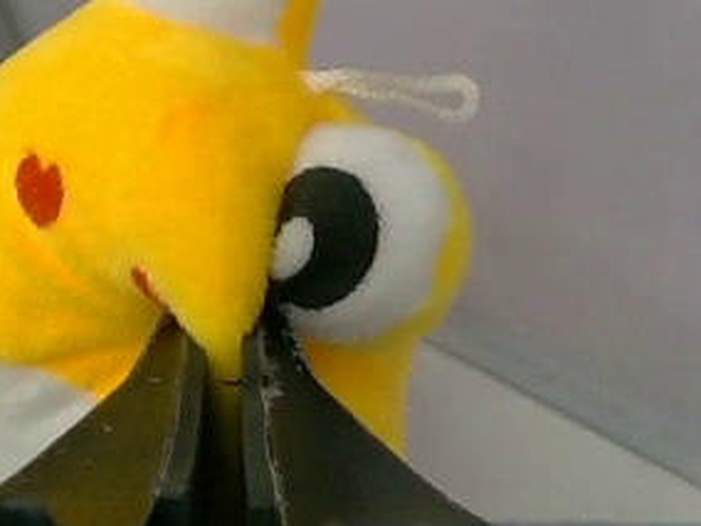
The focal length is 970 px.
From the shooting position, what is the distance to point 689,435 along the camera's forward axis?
0.688 m

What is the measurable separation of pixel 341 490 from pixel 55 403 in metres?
0.077

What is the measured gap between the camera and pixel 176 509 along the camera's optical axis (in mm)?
75

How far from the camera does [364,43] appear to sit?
635 mm

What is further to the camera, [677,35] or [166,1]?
[677,35]

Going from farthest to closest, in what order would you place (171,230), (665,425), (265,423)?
(665,425) → (171,230) → (265,423)

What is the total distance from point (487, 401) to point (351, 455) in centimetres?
66.4

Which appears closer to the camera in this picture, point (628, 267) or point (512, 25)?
point (512, 25)

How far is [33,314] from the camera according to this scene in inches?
5.50

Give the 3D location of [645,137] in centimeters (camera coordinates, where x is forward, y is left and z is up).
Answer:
(52.8, -15.6, 6.8)

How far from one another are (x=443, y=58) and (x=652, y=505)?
1.062 feet

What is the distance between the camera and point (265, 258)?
132 mm

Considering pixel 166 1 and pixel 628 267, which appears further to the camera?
pixel 628 267

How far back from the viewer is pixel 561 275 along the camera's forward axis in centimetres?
66.8

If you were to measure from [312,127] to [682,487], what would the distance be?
1.953 feet

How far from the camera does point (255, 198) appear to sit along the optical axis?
0.436 feet

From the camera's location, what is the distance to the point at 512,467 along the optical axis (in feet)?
2.301

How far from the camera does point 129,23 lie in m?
0.146

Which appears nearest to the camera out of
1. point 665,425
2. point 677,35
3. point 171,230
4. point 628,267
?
point 171,230

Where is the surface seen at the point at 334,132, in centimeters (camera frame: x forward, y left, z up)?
(14.2, 0.3, 1.9)

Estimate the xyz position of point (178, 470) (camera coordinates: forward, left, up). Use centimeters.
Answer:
(8.4, 1.5, -1.8)

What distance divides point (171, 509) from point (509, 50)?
50.6cm

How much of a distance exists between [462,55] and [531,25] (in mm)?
62
